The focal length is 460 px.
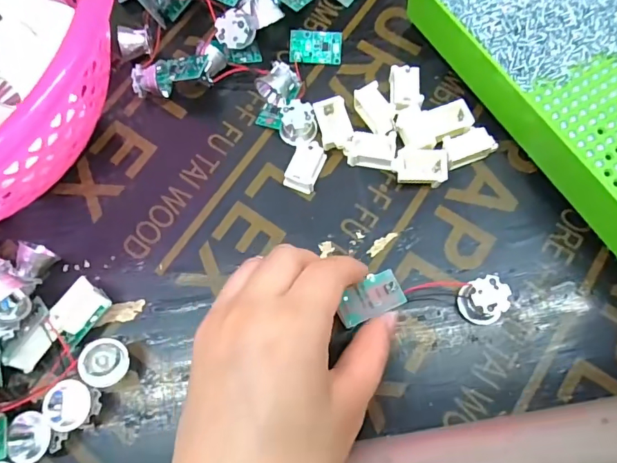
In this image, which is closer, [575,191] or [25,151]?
[25,151]

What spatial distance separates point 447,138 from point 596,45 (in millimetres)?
106

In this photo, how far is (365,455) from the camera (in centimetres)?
21.8

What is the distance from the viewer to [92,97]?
23.7 cm

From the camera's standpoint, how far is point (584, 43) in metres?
0.265

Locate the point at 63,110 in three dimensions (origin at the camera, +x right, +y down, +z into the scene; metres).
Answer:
(-0.114, -0.056, 0.211)

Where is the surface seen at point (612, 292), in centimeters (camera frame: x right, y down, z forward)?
(16.2, 3.3, 24.3)

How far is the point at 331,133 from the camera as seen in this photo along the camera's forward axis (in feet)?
0.861

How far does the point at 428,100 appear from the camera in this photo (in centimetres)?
27.8

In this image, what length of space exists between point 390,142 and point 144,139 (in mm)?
150

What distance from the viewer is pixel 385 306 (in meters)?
0.229

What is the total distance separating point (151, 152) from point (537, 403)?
0.256 meters

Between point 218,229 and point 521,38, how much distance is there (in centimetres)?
20.4

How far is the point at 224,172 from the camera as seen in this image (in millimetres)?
275

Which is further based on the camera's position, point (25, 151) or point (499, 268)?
point (499, 268)

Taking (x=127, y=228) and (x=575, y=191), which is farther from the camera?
(x=127, y=228)

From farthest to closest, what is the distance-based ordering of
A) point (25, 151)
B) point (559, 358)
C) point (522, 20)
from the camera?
point (522, 20), point (559, 358), point (25, 151)

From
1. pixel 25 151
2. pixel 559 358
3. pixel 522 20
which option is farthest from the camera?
pixel 522 20

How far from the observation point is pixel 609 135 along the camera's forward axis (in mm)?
253

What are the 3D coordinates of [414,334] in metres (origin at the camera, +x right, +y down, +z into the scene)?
(0.056, 0.055, 0.241)

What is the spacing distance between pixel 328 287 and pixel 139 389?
127 millimetres

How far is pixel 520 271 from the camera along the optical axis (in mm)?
247

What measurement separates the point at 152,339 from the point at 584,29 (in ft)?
0.989
